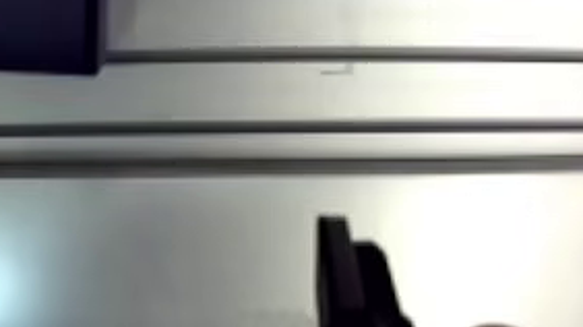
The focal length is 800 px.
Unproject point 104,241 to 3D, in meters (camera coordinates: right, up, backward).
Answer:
(-0.131, -0.055, -0.547)

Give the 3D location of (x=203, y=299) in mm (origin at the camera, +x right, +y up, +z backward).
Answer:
(-63, -98, -567)

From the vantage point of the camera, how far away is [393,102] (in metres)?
0.525

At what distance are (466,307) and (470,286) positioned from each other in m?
0.018

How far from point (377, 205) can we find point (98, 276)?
8.08 inches

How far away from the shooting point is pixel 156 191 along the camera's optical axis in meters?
0.533

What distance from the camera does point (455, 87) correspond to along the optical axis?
52.3 centimetres

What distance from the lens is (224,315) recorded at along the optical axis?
574mm

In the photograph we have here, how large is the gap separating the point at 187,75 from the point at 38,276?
187 millimetres

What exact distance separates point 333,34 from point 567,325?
11.59 inches

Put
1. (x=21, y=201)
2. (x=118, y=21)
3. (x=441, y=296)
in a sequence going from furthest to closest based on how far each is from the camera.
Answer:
(x=441, y=296)
(x=21, y=201)
(x=118, y=21)

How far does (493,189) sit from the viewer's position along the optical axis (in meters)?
0.540

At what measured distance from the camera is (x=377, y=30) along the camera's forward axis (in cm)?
50.5

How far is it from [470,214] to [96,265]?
0.268 meters

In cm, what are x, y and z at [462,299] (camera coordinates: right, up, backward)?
(12.7, -10.1, -57.6)

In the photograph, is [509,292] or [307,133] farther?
[509,292]

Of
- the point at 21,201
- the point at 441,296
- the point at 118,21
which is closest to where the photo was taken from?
the point at 118,21

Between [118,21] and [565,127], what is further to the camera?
[565,127]

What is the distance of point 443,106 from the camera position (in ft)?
1.728

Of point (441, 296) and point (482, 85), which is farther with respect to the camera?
point (441, 296)

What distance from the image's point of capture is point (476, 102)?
52.7 centimetres

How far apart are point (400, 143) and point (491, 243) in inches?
3.97

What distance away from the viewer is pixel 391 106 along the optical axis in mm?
526
